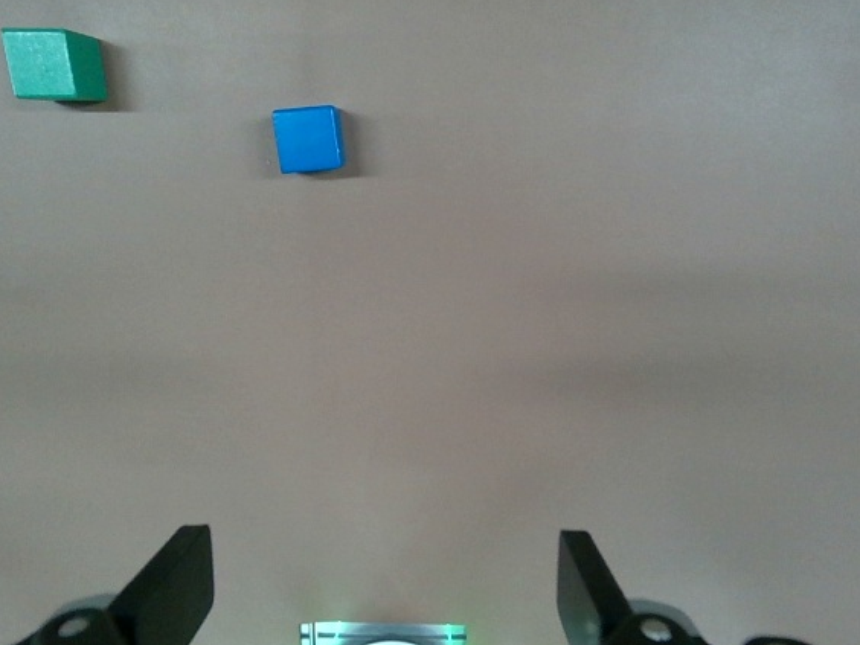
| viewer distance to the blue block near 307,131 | 46 centimetres |
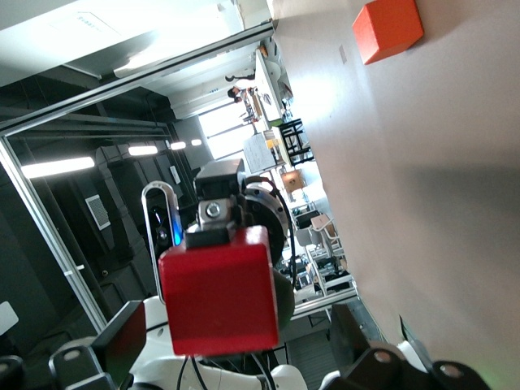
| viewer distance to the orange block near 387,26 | 31 centimetres |
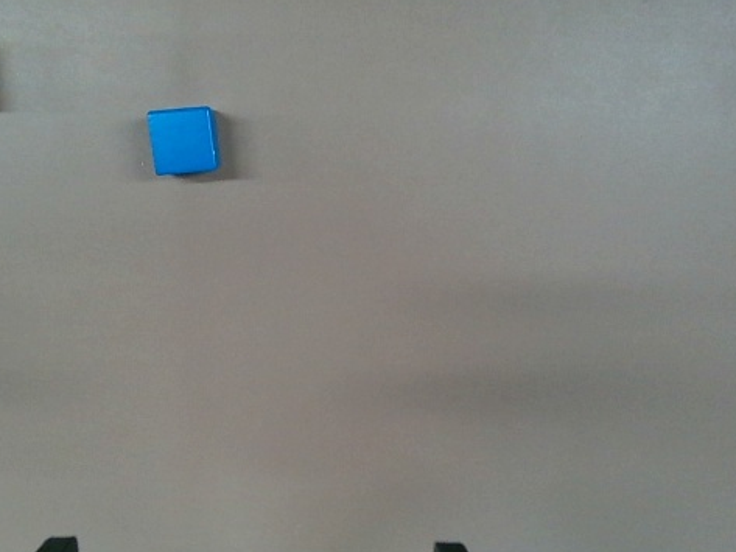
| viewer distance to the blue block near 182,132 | 47 centimetres |
